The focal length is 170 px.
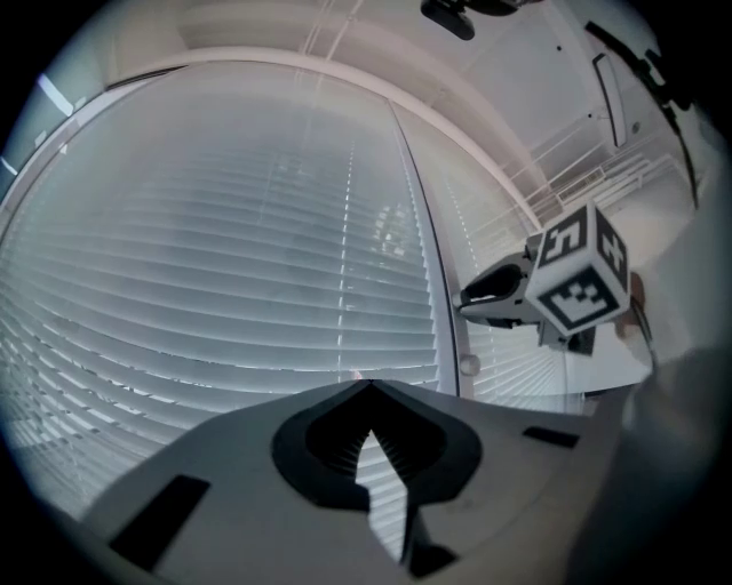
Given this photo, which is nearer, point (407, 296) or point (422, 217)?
point (407, 296)

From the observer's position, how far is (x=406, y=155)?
1.409 feet

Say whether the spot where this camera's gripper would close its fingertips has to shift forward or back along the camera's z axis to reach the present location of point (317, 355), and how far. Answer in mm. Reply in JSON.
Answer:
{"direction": "forward", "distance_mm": 67}

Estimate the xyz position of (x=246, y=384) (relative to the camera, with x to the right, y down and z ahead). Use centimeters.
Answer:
(-11.8, 9.0, 13.7)

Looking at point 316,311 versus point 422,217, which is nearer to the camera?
point 316,311

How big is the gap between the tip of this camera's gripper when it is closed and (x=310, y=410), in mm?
56

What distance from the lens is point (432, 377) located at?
0.23m

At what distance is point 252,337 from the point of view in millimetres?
154

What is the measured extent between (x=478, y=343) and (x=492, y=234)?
452 mm

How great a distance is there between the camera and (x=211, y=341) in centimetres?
13.4

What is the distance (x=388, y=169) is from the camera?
1.192 ft

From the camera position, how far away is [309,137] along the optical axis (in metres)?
0.29

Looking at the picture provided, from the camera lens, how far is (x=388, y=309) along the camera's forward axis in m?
0.23

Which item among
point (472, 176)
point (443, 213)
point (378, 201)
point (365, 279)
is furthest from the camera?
point (472, 176)

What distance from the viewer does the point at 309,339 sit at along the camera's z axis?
0.18 m

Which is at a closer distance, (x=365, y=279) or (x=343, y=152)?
(x=365, y=279)

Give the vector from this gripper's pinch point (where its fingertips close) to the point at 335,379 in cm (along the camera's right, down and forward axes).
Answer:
(-4.2, 4.2, 6.6)

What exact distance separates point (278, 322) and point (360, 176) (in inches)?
12.26

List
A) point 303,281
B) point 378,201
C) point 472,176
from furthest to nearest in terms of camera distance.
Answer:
point 472,176 → point 378,201 → point 303,281

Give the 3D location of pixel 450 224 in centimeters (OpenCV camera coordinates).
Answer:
(21.2, -17.6, 40.0)

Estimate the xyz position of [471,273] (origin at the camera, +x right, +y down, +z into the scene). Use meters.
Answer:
(0.247, -0.046, 0.369)

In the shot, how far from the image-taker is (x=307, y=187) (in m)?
0.24

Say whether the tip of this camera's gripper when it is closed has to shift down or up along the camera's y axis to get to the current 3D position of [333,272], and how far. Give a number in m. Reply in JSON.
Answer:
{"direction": "up", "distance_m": 0.080}

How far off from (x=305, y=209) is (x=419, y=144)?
2.120ft

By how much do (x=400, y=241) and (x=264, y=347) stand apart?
256mm

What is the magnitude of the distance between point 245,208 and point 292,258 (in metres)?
0.10

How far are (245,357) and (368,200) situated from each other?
0.991 ft
